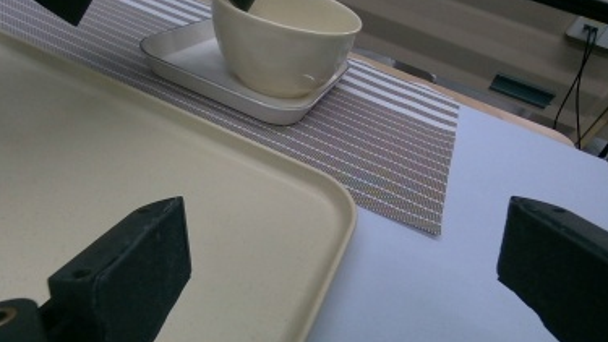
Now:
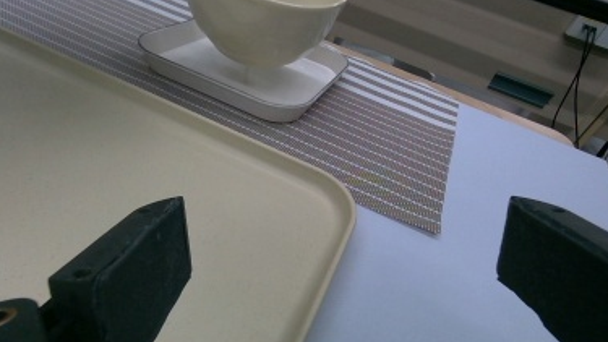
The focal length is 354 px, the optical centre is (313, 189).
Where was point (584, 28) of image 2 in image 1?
[585, 28]
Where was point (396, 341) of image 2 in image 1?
out of view
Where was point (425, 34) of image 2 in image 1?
[426, 36]
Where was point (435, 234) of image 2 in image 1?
[436, 235]
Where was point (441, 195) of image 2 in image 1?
[443, 196]
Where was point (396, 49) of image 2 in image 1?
[396, 50]
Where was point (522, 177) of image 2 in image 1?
[523, 178]
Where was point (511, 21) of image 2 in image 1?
[512, 22]
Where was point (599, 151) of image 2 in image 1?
[600, 152]
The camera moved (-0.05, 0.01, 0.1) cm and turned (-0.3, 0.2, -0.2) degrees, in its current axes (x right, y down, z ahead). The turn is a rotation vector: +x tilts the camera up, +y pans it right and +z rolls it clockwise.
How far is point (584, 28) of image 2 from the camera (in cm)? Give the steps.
In image 1: (585, 28)
Lens distortion: small
With the camera's turn undone = (585, 28) rotated by (0.3, -0.2, 0.2) degrees = (584, 27)
Parallax in y = 27 - 28 = -1 px, too small to triangulate
Estimated depth: about 108.1 cm
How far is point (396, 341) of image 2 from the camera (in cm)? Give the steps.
In image 1: out of view, so can't triangulate
Estimated depth: about 15.5 cm
